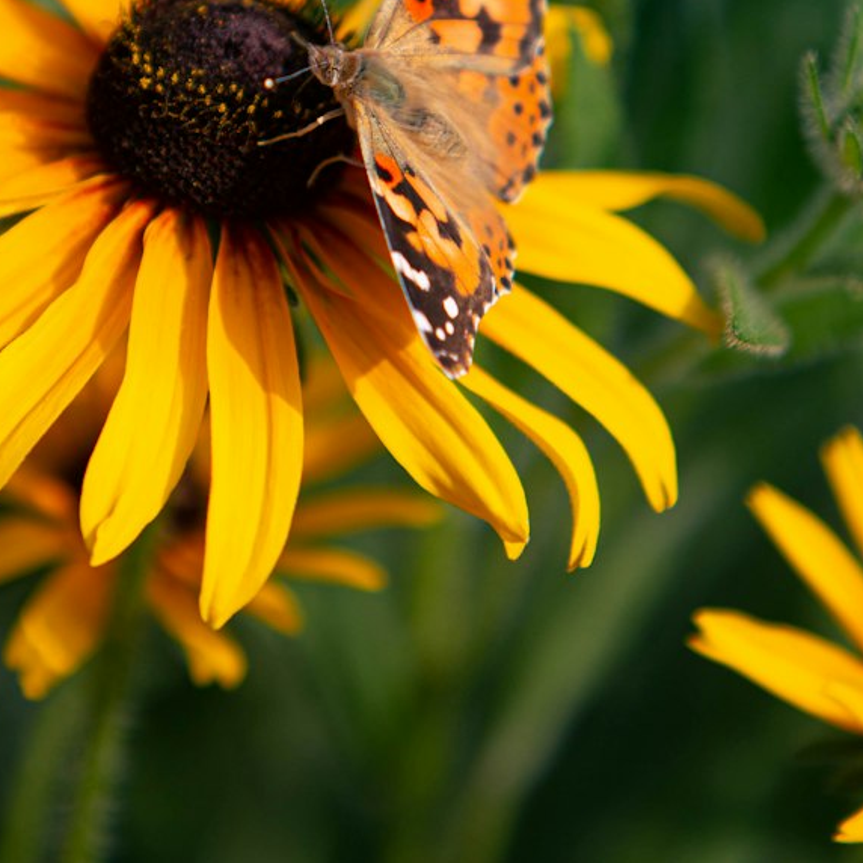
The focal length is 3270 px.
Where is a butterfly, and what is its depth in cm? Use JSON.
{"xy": [456, 100], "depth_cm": 29.5}
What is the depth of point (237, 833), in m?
0.436
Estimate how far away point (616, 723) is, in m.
0.435
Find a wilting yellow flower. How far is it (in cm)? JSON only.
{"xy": [154, 216], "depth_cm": 29.9}
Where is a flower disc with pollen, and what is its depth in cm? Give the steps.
Pixel: (214, 104)
Endpoints: (115, 32), (329, 189)
Size in the image = sqrt((329 - 115)^2 + (189 - 32)^2) = 265 px
Physical size: about 2.4 cm
Distance = focal length * physical size / size in the image = 3270 * 2.4 / 265 = 29.6 cm
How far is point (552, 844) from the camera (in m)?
0.425
